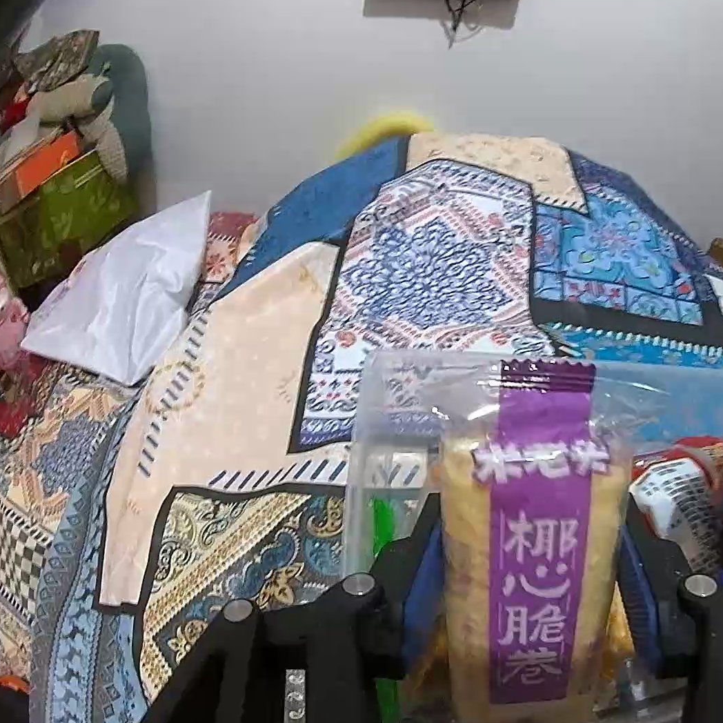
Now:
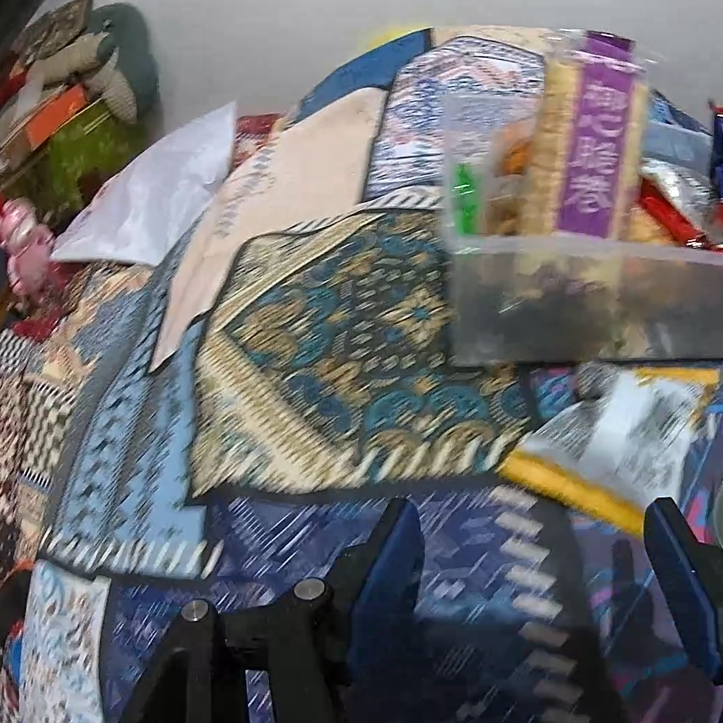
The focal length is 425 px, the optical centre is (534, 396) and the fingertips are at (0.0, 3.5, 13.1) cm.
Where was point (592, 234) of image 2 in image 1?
[540, 701]
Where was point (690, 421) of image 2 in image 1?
out of view
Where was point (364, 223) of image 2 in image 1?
[289, 510]
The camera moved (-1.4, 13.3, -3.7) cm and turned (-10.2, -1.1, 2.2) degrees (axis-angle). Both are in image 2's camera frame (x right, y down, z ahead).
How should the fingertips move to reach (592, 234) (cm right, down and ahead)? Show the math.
In image 1: (540, 701)
Lens distortion: too large to triangulate
Estimated depth ≈ 15.3 cm
Right of the camera ≈ 2.2 cm
Down from the camera ≈ -6.2 cm
Offset = (right, down, depth) - fingertips = (2.2, -6.2, 15.3) - (0.0, 3.5, 13.1) = (2.2, -9.7, 2.2) cm
Between the fingers? no
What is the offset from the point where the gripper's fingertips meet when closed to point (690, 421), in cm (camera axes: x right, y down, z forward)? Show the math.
In image 1: out of view, so can't triangulate
Estimated depth ≈ 16.5 cm
Right of the camera ≈ 6.3 cm
Down from the camera ≈ 1.0 cm
Offset = (right, down, depth) - fingertips = (6.3, 1.0, 16.5) - (0.0, 3.5, 13.1) = (6.3, -2.5, 3.4) cm
Between the fingers? no
